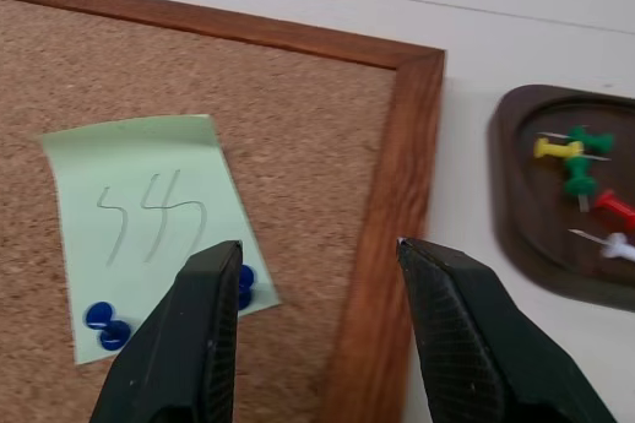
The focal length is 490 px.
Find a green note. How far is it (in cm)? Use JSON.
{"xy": [152, 224], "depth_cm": 13.9}
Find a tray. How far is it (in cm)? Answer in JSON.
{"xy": [591, 212], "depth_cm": 14.7}
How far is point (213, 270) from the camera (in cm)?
8.1
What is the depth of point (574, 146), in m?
0.16
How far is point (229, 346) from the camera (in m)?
0.08
